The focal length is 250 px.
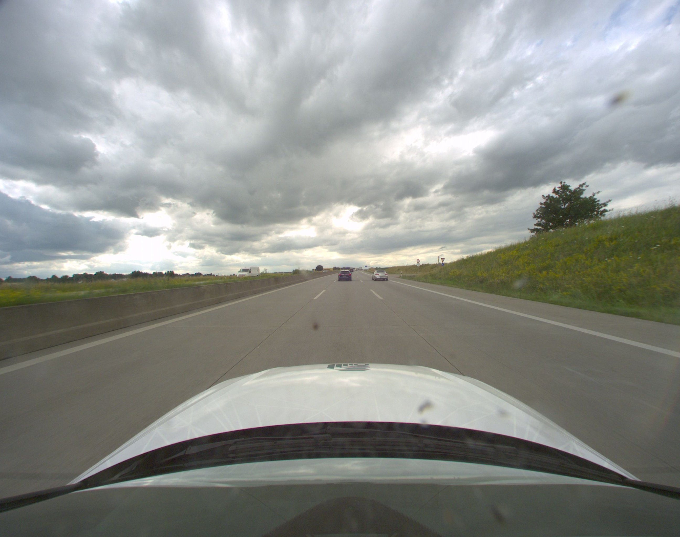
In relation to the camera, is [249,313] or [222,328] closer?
[222,328]

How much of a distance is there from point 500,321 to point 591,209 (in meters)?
28.7

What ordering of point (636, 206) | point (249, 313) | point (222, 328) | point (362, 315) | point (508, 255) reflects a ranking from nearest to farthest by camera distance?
1. point (222, 328)
2. point (362, 315)
3. point (249, 313)
4. point (636, 206)
5. point (508, 255)

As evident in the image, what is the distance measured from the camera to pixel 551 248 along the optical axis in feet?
66.1

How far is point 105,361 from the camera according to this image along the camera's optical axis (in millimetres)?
4402

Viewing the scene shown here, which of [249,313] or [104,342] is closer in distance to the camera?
[104,342]

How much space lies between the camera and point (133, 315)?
7.38 m

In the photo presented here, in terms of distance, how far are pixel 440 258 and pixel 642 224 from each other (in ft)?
141

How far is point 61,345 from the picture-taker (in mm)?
5363

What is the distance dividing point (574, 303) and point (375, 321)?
27.0 ft

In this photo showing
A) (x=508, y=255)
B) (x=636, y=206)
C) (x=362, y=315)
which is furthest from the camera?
(x=508, y=255)

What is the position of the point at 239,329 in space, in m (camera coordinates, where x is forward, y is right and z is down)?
(6.68, -2.75, 1.62)

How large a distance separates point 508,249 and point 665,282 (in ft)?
61.3

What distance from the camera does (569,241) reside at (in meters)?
20.3

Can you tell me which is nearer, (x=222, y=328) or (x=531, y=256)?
(x=222, y=328)

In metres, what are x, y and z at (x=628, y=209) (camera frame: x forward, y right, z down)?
(19.42, 21.67, -4.32)

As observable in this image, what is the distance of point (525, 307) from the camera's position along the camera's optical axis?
378 inches

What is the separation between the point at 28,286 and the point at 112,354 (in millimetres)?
2984

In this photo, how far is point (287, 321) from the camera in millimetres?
7547

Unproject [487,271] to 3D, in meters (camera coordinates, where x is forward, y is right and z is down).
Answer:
(24.27, 13.60, 0.40)

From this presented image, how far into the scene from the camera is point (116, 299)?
6966 mm

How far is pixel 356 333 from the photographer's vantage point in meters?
6.13

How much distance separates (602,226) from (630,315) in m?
17.3
